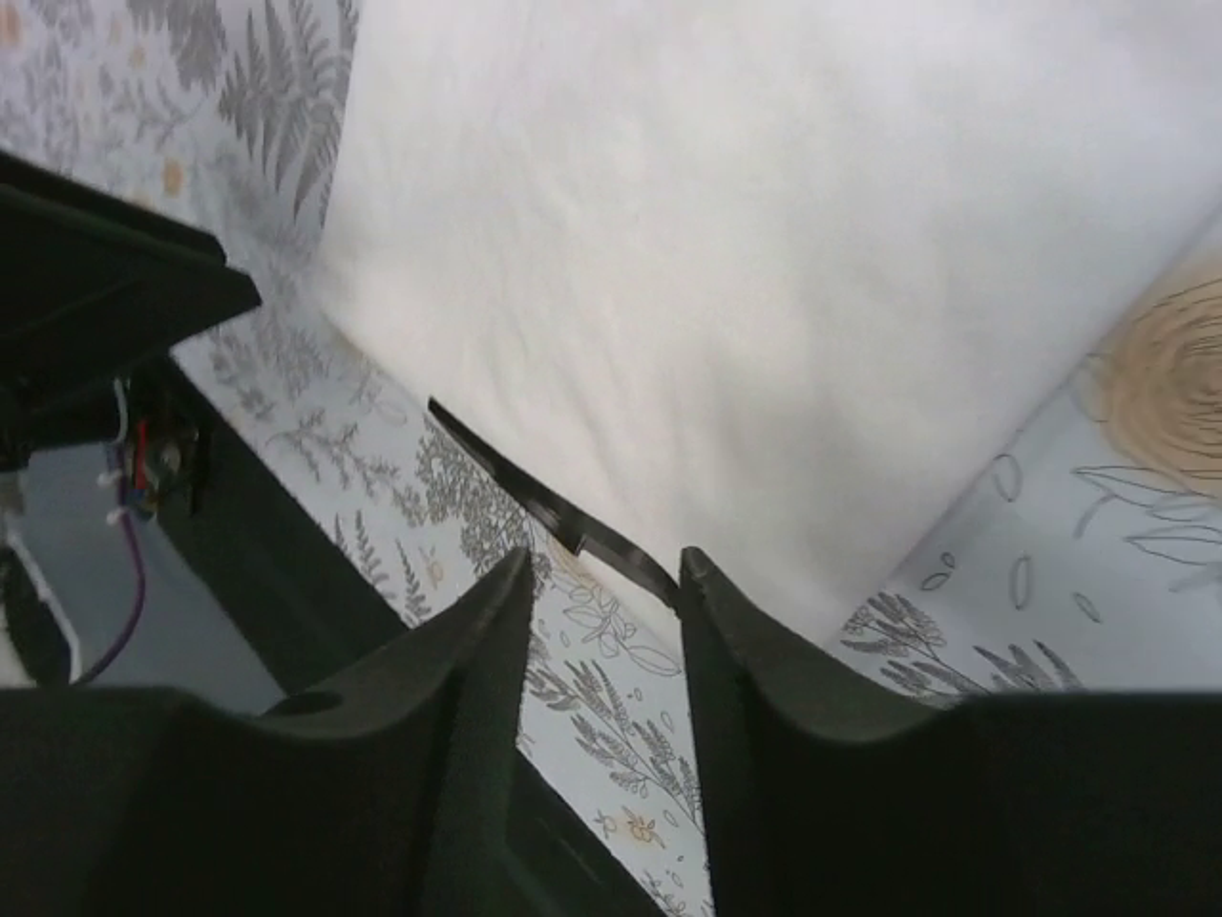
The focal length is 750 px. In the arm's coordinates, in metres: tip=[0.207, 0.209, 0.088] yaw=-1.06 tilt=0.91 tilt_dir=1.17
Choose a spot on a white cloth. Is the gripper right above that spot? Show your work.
White cloth: at (745, 266)
Where the gripper would land: (774, 495)
Offset right in the image ≈ -0.008 m
Offset up in the image ≈ 0.061 m
Image right, in the arm's axes = (cos(yaw), sin(yaw)) = (cos(-1.06), sin(-1.06)) = (0.489, -0.872)
Image up, in the arm's axes = (-sin(yaw), cos(yaw)) = (0.872, 0.489)
Move = offset right × image right + offset up × image up = -0.008 × (0.489, -0.872) + 0.061 × (0.872, 0.489) = (0.049, 0.037) m
Goal = tip + move = (0.207, 0.209) + (0.049, 0.037) = (0.256, 0.246) m
Length of the move = √(0.049² + 0.037²) = 0.061 m
Lined up (within 0.02 m)? 0.061 ≥ 0.02, so no
